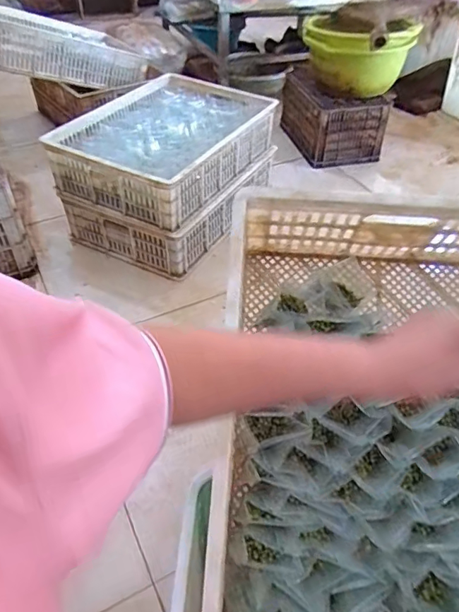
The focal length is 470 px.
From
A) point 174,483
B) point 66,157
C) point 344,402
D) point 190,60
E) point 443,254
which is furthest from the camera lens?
point 190,60

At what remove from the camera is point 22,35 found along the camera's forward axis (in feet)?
5.608

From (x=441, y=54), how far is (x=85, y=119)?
1798 mm

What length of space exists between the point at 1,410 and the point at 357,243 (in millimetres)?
597

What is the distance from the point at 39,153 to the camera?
5.953ft

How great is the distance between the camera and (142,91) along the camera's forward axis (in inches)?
63.39

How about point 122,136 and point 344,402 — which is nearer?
point 344,402

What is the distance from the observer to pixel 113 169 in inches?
47.79

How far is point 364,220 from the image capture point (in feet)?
2.060

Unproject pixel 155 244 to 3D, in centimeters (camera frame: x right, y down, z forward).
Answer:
(-21.0, -17.2, 132.4)

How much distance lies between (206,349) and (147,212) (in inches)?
37.09

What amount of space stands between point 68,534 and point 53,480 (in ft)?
0.102

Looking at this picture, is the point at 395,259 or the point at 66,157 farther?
the point at 66,157

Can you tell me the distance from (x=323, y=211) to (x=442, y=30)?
2143 millimetres

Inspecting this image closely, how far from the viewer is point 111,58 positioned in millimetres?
1886

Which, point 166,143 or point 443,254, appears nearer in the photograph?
point 443,254

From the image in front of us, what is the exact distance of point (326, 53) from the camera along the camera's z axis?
1738 mm

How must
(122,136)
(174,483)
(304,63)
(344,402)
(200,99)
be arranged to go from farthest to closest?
(304,63) > (200,99) > (122,136) > (174,483) > (344,402)

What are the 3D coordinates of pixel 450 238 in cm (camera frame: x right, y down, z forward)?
(31.1, -9.5, 66.2)

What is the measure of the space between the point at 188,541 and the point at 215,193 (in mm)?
1012

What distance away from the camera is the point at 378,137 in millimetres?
1829

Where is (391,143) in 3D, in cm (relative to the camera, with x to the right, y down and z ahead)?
(70.2, -70.2, 203.3)

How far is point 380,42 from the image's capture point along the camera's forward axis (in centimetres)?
143.5
